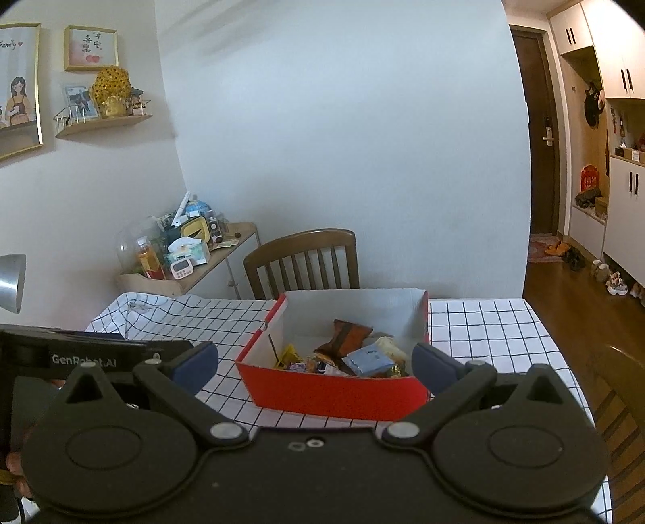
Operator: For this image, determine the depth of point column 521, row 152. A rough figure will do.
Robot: 0.96 m
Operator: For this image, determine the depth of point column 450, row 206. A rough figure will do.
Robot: 1.15 m
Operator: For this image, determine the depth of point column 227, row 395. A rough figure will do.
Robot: 0.50 m
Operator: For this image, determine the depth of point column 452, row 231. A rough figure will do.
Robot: 1.20 m
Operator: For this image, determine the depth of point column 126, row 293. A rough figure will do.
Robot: 0.85 m
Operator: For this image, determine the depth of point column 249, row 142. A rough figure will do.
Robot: 1.23 m
